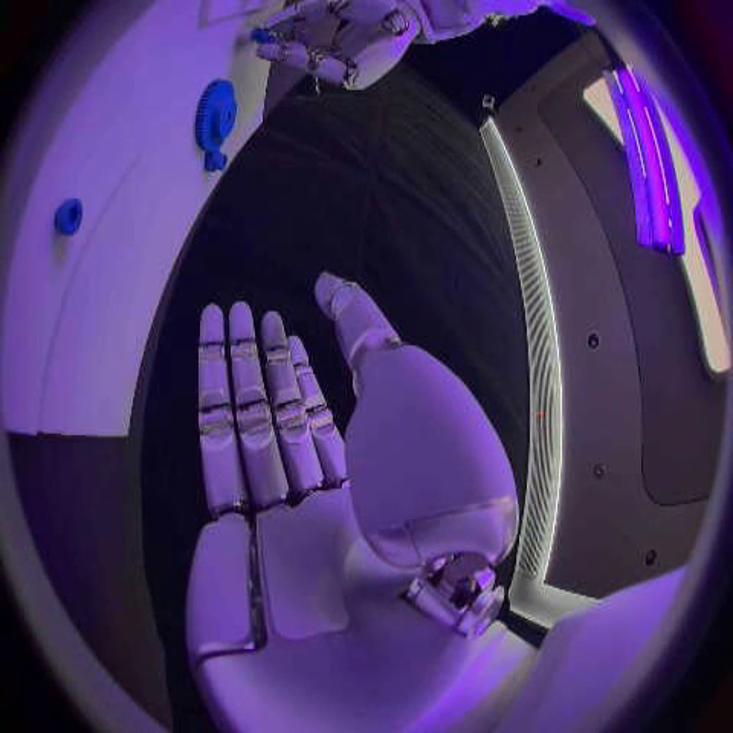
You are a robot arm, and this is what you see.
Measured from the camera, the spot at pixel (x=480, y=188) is 1.339 m away.
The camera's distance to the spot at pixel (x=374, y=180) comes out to 0.760 m.
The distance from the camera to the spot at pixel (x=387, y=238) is 0.750 m.
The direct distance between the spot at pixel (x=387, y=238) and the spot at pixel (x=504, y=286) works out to 0.982 m.
